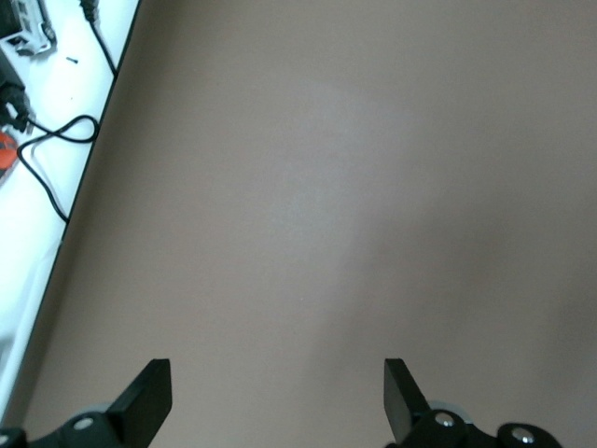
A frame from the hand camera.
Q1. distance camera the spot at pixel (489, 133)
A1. roughly 428 mm

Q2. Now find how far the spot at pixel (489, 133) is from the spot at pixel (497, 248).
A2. roughly 137 mm

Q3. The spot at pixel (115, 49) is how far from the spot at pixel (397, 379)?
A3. roughly 550 mm

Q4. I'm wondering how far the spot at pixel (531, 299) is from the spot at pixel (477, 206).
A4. roughly 127 mm

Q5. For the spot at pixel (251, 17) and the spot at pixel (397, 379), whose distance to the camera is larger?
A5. the spot at pixel (251, 17)

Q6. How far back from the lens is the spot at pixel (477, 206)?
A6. roughly 433 mm

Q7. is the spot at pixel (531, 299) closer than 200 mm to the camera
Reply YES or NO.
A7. NO

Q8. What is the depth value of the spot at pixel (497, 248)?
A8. roughly 431 mm

